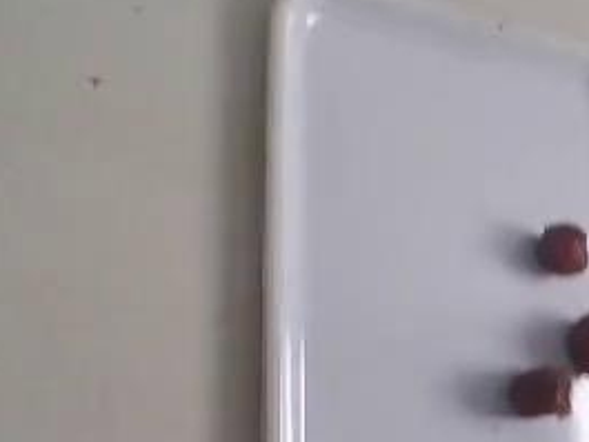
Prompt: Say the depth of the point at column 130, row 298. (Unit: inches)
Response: 15.0

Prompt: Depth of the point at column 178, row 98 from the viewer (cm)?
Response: 41.3

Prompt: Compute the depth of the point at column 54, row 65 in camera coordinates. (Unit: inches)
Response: 15.6

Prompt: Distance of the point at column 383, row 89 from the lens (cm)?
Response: 45.7

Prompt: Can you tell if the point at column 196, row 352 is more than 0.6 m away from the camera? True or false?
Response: false

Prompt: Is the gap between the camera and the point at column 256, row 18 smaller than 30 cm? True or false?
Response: false

